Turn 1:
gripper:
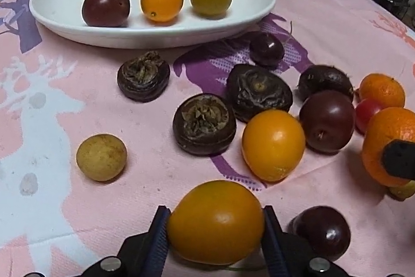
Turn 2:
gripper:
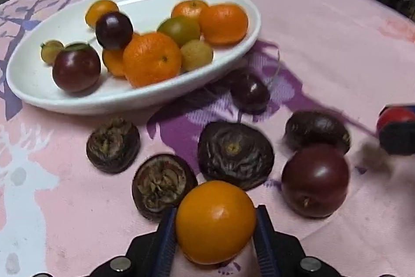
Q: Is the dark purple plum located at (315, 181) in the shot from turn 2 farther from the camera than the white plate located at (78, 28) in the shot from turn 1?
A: No
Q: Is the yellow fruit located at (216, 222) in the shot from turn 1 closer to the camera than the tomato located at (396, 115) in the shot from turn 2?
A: Yes
